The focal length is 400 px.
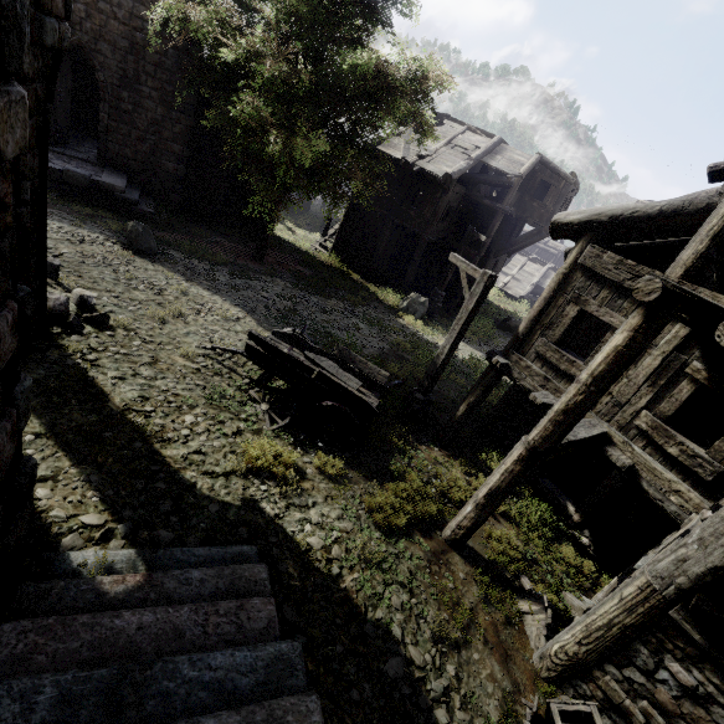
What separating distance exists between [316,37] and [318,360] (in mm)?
10585

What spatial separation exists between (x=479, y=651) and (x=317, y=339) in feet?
31.0

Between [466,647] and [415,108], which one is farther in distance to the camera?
[415,108]

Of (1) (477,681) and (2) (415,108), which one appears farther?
(2) (415,108)

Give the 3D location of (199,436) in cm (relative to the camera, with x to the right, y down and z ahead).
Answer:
(-278, 128, 683)

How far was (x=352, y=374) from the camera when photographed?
9651mm

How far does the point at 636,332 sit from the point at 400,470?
5.16 m

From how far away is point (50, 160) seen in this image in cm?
1565

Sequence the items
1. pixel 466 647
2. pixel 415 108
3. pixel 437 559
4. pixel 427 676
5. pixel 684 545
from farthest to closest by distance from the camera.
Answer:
pixel 415 108 → pixel 437 559 → pixel 466 647 → pixel 427 676 → pixel 684 545

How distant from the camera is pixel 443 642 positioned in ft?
17.7

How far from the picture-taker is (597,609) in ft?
17.0

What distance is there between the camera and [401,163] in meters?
21.1

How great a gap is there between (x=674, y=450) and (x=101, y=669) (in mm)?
8160

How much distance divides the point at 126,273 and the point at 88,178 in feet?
24.1

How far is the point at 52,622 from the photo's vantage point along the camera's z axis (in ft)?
10.7

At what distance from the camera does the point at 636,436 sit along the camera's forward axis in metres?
7.14

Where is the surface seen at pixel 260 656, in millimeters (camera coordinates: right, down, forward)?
(-855, 2484, 3309)

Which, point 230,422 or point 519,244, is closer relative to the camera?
point 230,422

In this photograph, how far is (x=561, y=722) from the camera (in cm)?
495

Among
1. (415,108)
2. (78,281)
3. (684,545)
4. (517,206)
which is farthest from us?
(517,206)

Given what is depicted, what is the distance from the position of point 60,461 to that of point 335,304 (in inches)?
504

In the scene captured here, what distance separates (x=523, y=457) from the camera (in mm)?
6162

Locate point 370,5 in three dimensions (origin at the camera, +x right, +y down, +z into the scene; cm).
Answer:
(28, -1070, 1222)
